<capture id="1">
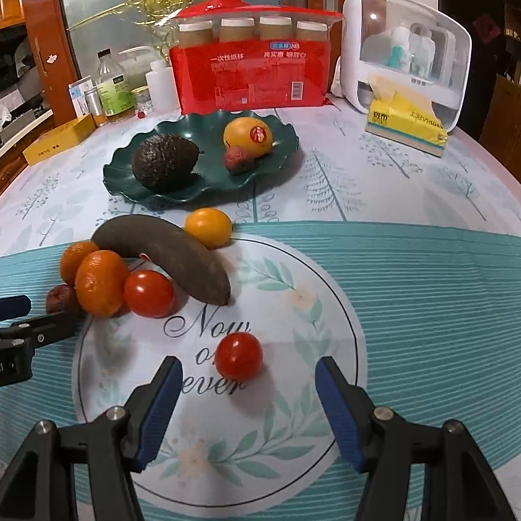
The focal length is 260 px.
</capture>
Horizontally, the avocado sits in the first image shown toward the left.
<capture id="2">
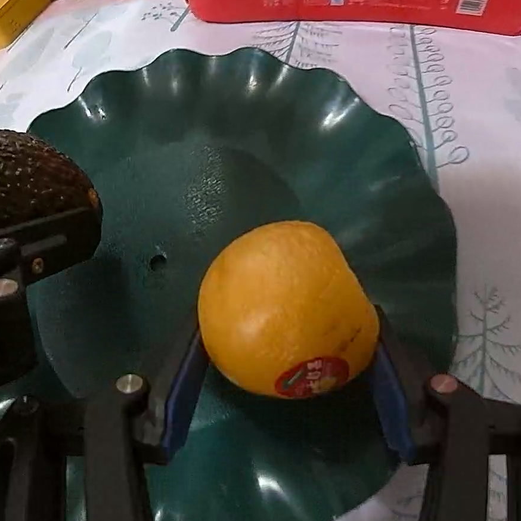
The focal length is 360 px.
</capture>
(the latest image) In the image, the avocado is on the left.
